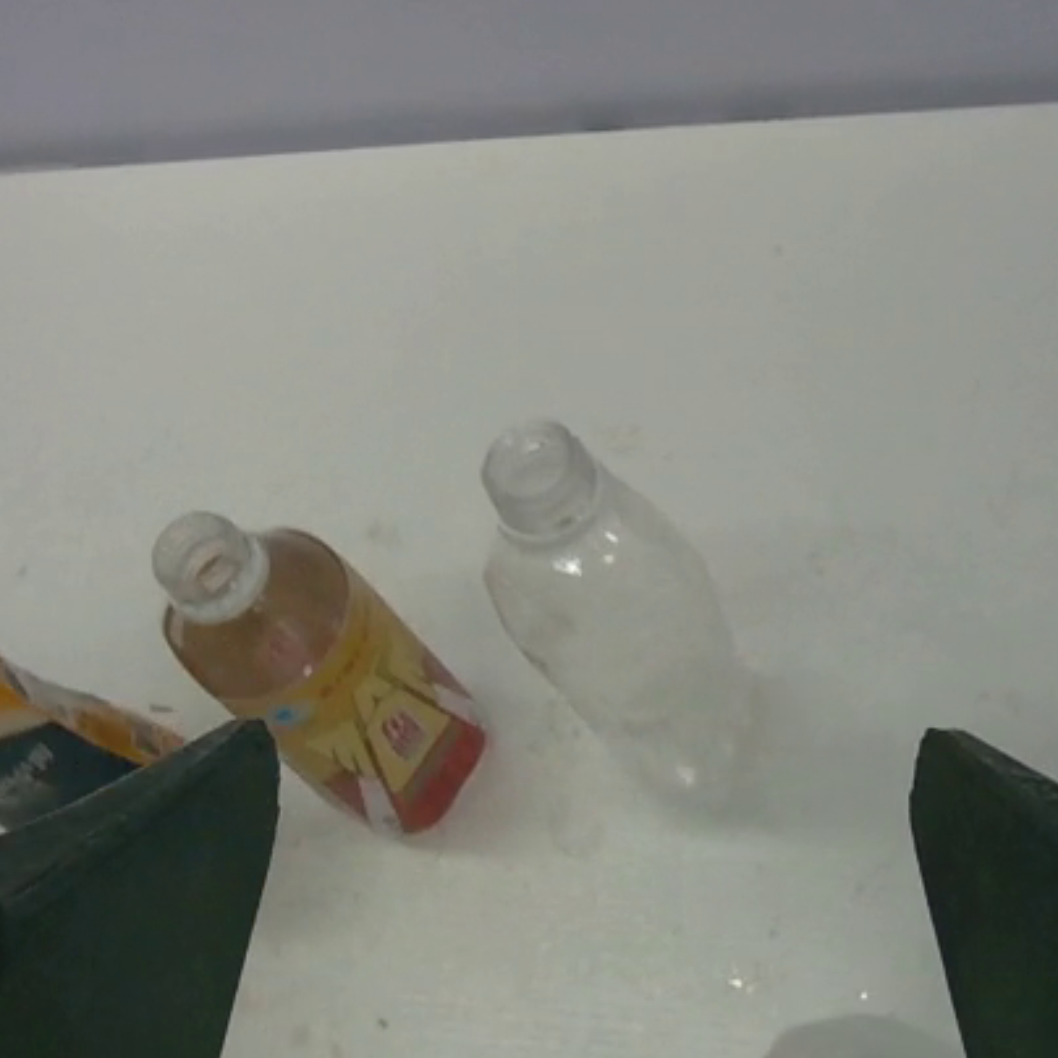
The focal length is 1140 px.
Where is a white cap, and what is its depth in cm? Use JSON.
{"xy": [210, 559], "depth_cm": 33.1}
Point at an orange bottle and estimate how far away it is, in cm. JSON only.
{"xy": [294, 645], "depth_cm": 34.9}
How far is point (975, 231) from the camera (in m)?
0.555
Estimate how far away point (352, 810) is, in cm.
43.6
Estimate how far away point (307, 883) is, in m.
0.471
